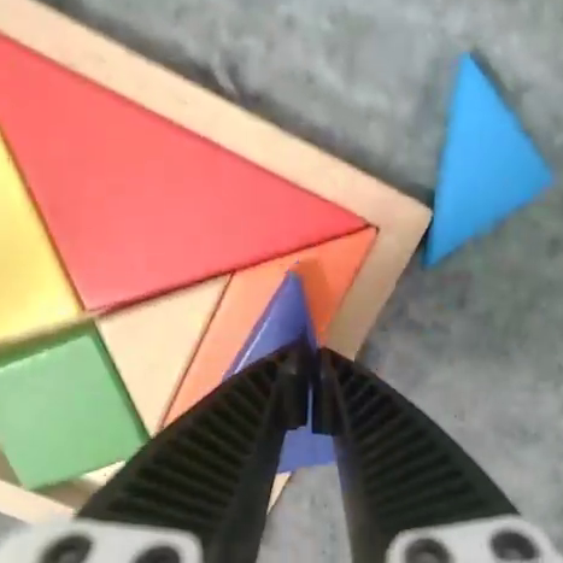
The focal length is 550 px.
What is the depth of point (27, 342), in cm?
13.8
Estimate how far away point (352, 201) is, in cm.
12.4
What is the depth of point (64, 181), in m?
0.12
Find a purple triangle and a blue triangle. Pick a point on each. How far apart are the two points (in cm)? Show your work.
Purple triangle: at (280, 318), depth ≈ 12.8 cm
Blue triangle: at (482, 165), depth ≈ 12.2 cm
Difference in the image plane ≈ 5.7 cm
Depth difference = 12.8 - 12.2 = 0.6 cm
Distance = √(difference in the image plane² + depth difference²) = √(5.7² + 0.6²) = 5.7 cm
